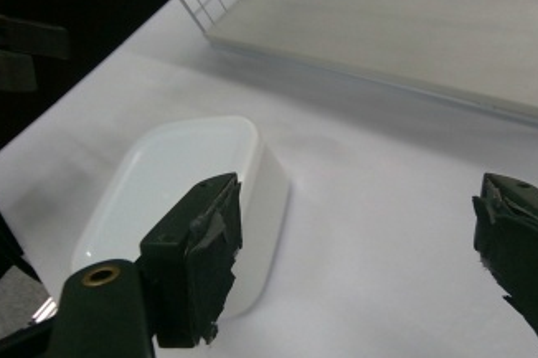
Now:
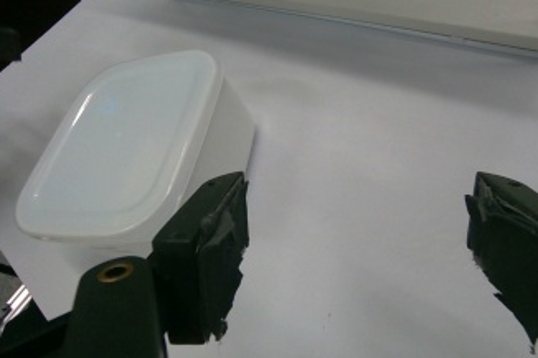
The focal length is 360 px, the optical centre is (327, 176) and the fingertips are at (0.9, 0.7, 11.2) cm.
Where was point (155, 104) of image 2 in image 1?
[200, 168]
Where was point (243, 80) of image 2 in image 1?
[280, 136]
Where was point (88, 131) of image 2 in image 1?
[137, 187]
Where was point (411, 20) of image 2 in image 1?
[442, 86]
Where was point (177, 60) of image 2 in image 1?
[221, 125]
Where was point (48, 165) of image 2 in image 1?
[100, 221]
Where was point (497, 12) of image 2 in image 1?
[526, 84]
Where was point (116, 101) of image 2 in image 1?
[163, 159]
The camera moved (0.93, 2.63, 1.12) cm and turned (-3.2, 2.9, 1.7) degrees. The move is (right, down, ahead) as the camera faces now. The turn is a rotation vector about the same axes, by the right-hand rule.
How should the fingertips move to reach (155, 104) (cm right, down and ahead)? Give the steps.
In image 1: (200, 168)
Lens distortion: small
Corrected for the turn = (200, 168) rotated by (3.2, -2.9, -1.7) degrees = (178, 152)
Parallax in y = 152 - 104 = 48 px
Pixels from centre = 152 - 176 = -24 px
Depth = (focal length · move down - pixels from centre · move ahead) / parallax = (360 · 2.63 - (-24) · 1.12) / 48 = (946.8 - (-26.88)) / 48 = 973.68 / 48 = 20.3 cm
Right of the camera = (x - centre x) · depth / focal length = (155 - 327) · 20.3 / 360 = -9.7 cm
Down from the camera = (y - centre y) · depth / focal length = (104 - 176) · 20.3 / 360 = -4.1 cm
Offset = (right, down, depth) - fingertips = (-9.7, -4.1, 20.3) - (0.9, 0.7, 11.2) = (-10.6, -4.8, 9.1) cm
Between the fingers? no
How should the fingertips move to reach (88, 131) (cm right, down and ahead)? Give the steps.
In image 1: (137, 187)
Lens distortion: small
Corrected for the turn = (137, 187) rotated by (3.2, -2.9, -1.7) degrees = (113, 173)
Parallax in y = 173 - 131 = 42 px
Pixels from centre = 173 - 176 = -3 px
Depth = (focal length · move down - pixels from centre · move ahead) / parallax = (360 · 2.63 - (-3) · 1.12) / 42 = (946.8 - (-3.36)) / 42 = 950.16 / 42 = 22.6 cm
Right of the camera ≈ -15.2 cm
Down from the camera ≈ -2.9 cm
Offset = (right, down, depth) - fingertips = (-15.2, -2.9, 22.6) - (0.9, 0.7, 11.2) = (-16.1, -3.6, 11.4) cm
Between the fingers? no
